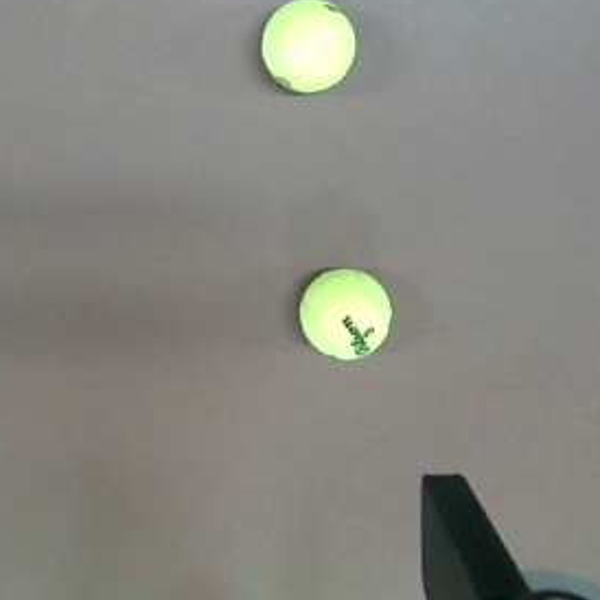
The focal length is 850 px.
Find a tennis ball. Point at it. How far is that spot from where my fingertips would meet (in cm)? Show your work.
Where the fingertips would meet: at (172, 491), depth ≈ 16.4 cm
Tennis ball: at (307, 36), depth ≈ 58.4 cm
Forward = object depth − fingertip depth = 58.4 − 16.4 = 42.0 cm
Right of the fingertips ≈ 6.5 cm
Down from the fingertips ≈ -16.1 cm
Distance = √(forward² + right² + down²) = √(42.0² + 6.5² + (-16.1)²) = 45.4 cm
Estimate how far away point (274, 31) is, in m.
0.598
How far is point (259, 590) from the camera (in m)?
0.718
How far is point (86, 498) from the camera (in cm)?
70.9
